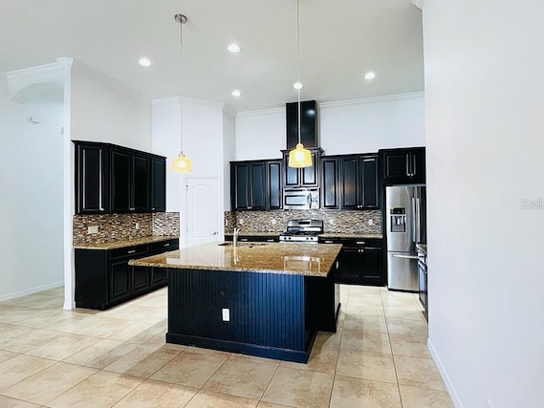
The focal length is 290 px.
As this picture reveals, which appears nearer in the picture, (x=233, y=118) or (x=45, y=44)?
(x=45, y=44)

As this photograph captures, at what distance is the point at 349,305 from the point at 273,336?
6.30ft

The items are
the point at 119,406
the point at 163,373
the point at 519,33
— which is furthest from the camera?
the point at 163,373

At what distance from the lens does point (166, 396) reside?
7.39 ft

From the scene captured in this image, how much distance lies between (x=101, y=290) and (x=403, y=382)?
3.97 meters

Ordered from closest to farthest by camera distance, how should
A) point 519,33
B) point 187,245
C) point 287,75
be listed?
1. point 519,33
2. point 287,75
3. point 187,245

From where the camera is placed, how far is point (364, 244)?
17.6 ft

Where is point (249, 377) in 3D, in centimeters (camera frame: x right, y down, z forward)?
(-20, 148, 248)

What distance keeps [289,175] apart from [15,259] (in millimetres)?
5044

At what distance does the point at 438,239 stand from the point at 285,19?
9.45 feet

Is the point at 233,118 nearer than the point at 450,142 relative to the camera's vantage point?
No

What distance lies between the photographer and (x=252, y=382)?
7.91 ft

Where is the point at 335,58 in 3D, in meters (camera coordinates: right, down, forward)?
(0.92, -2.12, 4.26)

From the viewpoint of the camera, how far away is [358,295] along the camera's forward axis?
481cm

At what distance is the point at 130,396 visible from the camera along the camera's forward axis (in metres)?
2.25

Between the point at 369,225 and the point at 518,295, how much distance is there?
4.74 m

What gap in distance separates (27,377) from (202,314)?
152cm

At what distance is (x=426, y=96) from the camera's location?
114 inches

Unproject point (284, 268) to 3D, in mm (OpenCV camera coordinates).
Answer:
(103, 540, 2420)

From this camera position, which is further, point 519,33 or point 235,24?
point 235,24

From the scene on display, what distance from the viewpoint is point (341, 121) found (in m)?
6.12

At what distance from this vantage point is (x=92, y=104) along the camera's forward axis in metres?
4.66

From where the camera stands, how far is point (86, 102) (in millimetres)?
4551
